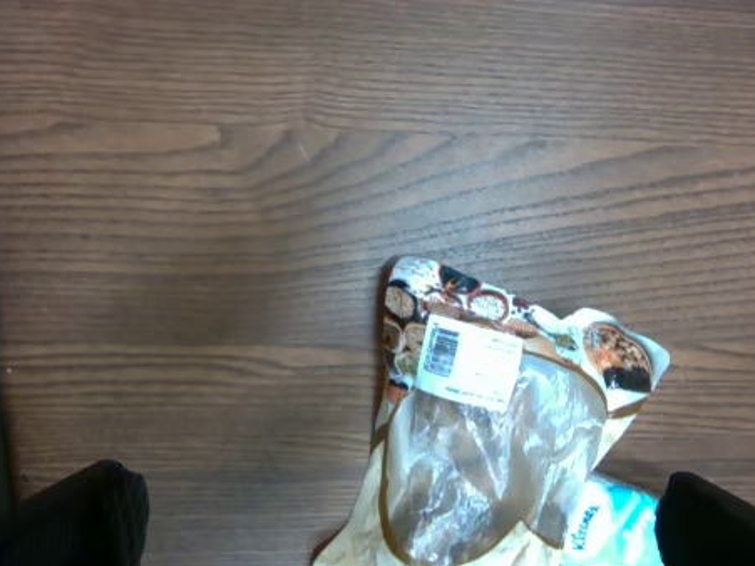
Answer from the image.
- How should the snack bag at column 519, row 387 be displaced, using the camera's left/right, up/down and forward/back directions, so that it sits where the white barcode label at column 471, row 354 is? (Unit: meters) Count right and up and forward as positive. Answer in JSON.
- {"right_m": -0.024, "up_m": 0.017, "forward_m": -0.001}
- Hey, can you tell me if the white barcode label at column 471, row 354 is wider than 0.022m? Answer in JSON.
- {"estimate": true}
